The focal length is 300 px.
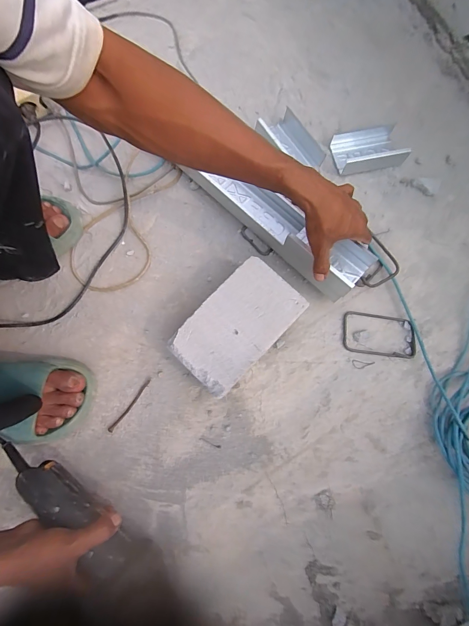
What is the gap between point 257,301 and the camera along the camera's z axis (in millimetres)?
453

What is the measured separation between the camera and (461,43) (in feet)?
2.11

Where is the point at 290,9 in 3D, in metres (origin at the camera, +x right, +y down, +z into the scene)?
(0.137, -0.734, 0.727)

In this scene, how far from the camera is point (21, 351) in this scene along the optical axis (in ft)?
1.66

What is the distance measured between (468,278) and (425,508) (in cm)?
39.5

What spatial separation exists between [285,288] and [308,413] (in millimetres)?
205

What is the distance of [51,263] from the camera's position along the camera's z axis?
0.48m

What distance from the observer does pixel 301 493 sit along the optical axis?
457 mm

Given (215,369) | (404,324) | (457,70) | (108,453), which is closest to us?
(215,369)

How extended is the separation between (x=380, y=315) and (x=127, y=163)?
556 mm

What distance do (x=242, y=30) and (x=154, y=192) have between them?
49.4 cm

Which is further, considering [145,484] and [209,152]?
[145,484]

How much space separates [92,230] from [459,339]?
0.69 m

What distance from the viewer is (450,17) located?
64.9 cm

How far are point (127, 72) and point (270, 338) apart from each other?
33.9cm

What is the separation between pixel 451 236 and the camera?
56.7 centimetres

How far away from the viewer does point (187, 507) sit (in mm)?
447

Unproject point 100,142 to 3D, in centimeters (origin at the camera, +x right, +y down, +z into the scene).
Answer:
(-28.1, -35.7, 63.1)

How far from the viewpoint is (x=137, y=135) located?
301 mm

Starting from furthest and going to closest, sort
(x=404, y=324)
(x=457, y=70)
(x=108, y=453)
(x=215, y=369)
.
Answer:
(x=457, y=70) → (x=404, y=324) → (x=108, y=453) → (x=215, y=369)

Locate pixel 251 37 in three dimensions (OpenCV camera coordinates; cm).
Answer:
(4.0, -65.0, 70.8)

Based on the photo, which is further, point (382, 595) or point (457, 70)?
point (457, 70)

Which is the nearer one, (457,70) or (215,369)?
(215,369)
